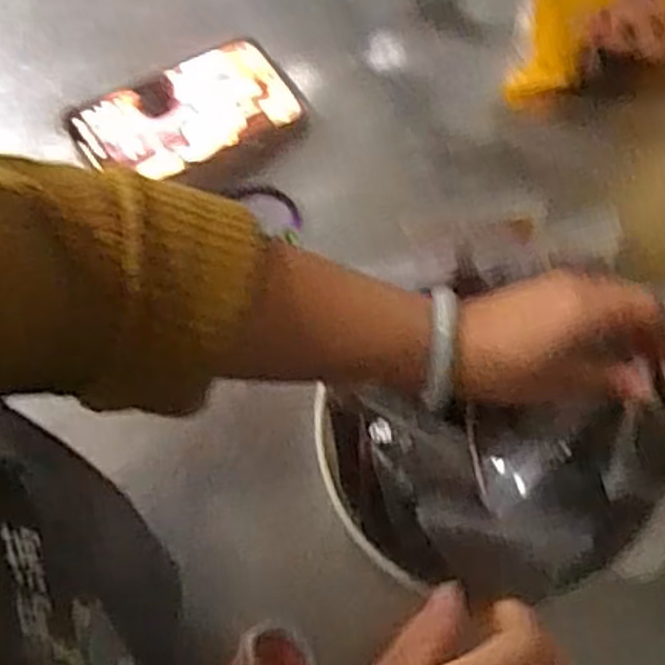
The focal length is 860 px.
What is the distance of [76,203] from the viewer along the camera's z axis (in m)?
0.370

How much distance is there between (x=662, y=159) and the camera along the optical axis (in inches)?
23.55

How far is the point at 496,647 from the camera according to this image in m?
0.380

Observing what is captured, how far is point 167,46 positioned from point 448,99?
229 mm

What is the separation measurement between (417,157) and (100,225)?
1.058 feet

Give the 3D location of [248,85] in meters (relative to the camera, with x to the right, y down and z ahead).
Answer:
(-0.060, -0.179, 0.624)

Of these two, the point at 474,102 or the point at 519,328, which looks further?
the point at 474,102

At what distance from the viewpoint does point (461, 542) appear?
0.448 m

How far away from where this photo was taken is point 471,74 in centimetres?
64.9

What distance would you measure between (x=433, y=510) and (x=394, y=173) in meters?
0.281

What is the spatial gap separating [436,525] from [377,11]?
423 mm

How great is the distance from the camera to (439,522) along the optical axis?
1.474 feet

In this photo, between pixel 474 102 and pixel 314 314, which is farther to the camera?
pixel 474 102

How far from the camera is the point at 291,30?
673 mm

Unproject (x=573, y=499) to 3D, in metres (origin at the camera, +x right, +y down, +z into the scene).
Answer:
(0.128, 0.088, 0.451)

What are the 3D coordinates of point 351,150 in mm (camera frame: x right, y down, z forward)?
(15, -135, 633)

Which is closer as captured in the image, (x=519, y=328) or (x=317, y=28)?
(x=519, y=328)

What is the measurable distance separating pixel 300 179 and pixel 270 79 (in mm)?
78

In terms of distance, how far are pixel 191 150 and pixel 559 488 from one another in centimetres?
33.6

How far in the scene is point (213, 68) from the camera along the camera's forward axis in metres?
0.622

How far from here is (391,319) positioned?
411mm
